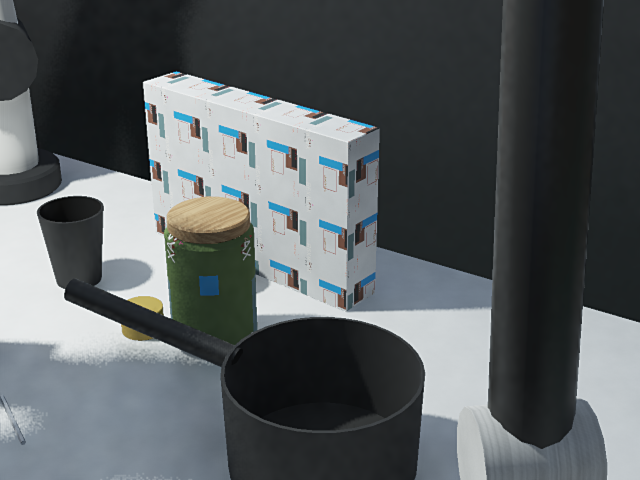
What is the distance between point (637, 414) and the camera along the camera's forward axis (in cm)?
93.7

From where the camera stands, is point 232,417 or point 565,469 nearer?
point 565,469

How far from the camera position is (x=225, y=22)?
152.2cm

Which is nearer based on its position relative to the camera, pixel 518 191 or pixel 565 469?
pixel 518 191

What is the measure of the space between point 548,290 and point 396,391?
290 mm

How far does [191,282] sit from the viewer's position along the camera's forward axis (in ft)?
3.211

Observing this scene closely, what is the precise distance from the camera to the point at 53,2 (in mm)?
1712

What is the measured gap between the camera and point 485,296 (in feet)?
3.719

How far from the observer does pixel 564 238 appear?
63.1 centimetres

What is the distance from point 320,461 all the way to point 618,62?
68.5cm

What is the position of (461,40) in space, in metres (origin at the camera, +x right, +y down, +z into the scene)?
(0.185, -0.261, 1.316)

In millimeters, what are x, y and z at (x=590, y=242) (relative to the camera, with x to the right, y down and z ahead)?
(357, 3, 1324)

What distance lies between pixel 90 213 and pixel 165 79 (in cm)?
18.3

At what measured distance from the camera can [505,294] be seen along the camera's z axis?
2.152 feet

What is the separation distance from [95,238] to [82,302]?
23.6 cm

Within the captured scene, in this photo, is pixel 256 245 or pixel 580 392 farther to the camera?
pixel 256 245

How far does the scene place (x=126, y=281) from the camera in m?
1.165
